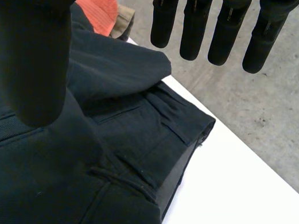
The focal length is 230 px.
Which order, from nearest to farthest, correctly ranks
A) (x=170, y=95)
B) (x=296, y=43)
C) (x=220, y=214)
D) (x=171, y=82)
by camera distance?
(x=220, y=214), (x=170, y=95), (x=296, y=43), (x=171, y=82)

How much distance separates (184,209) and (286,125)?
0.400 meters

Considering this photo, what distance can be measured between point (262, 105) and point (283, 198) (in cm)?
22.6

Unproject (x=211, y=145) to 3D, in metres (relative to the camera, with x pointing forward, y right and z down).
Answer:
(0.442, 0.123, 0.068)

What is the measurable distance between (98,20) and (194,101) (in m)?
0.334

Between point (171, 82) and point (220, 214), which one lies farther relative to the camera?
point (171, 82)

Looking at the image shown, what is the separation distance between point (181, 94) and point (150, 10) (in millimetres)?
305

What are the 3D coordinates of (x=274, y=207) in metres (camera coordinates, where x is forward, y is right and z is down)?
(0.392, 0.224, 0.172)

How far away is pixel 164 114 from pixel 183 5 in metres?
0.463

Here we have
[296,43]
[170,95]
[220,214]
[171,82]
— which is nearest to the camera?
[220,214]

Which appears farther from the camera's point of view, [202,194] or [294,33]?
[294,33]

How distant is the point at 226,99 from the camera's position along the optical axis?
61.5 cm

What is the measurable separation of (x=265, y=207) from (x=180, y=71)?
1.446 ft

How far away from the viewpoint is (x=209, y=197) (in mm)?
312

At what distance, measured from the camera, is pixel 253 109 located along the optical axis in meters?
0.577

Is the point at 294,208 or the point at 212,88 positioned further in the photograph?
the point at 212,88

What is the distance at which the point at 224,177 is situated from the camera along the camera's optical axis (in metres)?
0.369

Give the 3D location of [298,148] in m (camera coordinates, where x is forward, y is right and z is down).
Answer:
(0.524, 0.358, 0.089)

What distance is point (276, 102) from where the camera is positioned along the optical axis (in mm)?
546

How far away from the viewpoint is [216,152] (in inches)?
16.95

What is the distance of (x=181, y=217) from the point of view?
0.267 metres

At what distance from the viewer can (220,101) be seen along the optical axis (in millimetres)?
625

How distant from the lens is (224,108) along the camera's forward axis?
2.033 feet
